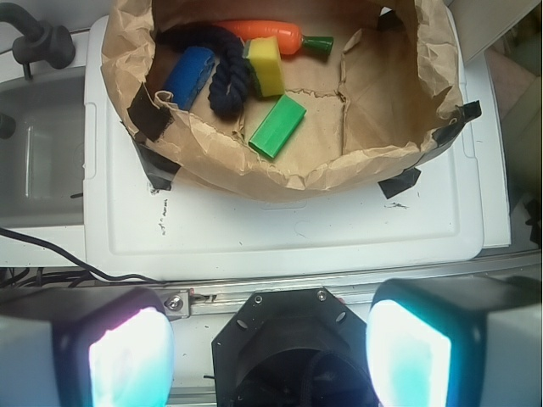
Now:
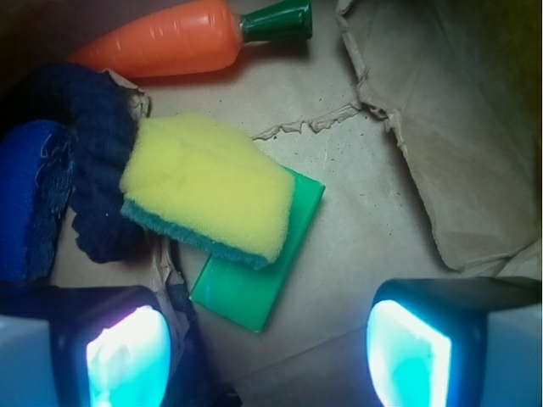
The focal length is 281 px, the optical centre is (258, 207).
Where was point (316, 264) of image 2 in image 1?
[296, 148]
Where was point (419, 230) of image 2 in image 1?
[340, 150]
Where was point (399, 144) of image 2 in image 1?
[344, 112]
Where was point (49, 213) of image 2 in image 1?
[197, 88]
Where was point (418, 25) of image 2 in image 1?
[379, 66]
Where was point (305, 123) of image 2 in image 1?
[313, 91]
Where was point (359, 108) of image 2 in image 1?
[337, 94]
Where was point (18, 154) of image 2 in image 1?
[193, 59]
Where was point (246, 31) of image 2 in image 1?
[303, 43]
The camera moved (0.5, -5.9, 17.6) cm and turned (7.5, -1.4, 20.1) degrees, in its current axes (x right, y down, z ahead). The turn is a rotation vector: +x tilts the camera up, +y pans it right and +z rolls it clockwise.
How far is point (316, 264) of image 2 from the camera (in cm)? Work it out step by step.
In image 1: (296, 148)
Lens distortion: small
Without the rotation = (296, 148) rotated by (-7.5, 1.4, -20.1) degrees = (286, 174)
Shift in y = 174 - 264 = -90 px
Pixels from centre = 174 - 207 = -33 px
Depth = (focal length * move down - pixels from centre * move ahead) / shift = (281 * (-5.9) - (-33) * 17.6) / (-90) = (-1657.9 - (-580.8)) / (-90) = -1077.1 / (-90) = 12.0 cm
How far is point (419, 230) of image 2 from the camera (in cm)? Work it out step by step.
In image 1: (340, 150)
Lens distortion: small
Without the rotation = (340, 150) rotated by (-7.5, 1.4, -20.1) degrees = (327, 161)
Shift in x = 327 - 419 = -92 px
Pixels from centre = 327 - 258 = 69 px
Depth = (focal length * move right - pixels from centre * move ahead) / shift = (281 * 0.5 - 69 * 17.6) / (-92) = (140.5 - 1214.4) / (-92) = -1073.9 / (-92) = 11.7 cm
